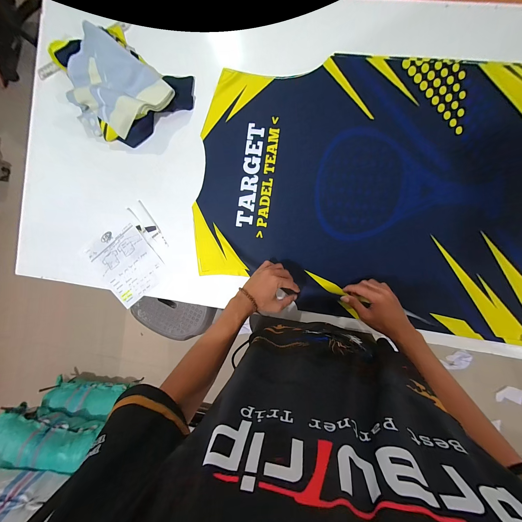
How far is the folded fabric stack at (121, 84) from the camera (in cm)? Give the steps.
Edge pixels: (53, 40), (144, 142)
True size ≈ 32.9 cm
Apparent size = sqrt((144 - 53)^2 + (142 - 40)^2) = 137 px
Focal length ≈ 230 px
Distance = focal length * true size / apparent size = 230 * 32.9 / 137 = 55.2 cm
